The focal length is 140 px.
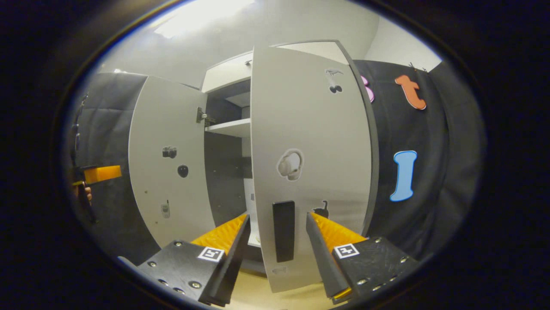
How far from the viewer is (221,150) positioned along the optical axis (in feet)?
1.762

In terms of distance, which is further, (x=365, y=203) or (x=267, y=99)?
(x=365, y=203)

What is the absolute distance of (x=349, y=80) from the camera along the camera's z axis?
0.253m

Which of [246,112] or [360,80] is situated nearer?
[360,80]

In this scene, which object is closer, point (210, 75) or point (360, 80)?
point (360, 80)

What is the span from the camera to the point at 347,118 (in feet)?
0.822

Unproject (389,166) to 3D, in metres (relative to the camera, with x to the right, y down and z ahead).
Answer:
(0.559, 0.046, 0.512)

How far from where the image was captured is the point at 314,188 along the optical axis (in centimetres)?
24.0

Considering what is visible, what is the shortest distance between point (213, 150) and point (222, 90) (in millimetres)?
262

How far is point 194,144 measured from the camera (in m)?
0.387

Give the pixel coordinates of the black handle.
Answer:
(283, 230)

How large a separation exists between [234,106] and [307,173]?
0.553 metres

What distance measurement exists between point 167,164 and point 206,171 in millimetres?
169

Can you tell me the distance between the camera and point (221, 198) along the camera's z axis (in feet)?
1.707

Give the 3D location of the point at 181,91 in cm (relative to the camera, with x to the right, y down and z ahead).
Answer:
(-29.6, -23.7, 30.2)

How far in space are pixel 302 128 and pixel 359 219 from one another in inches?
11.21

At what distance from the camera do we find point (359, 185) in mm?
262

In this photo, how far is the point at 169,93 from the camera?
266 millimetres
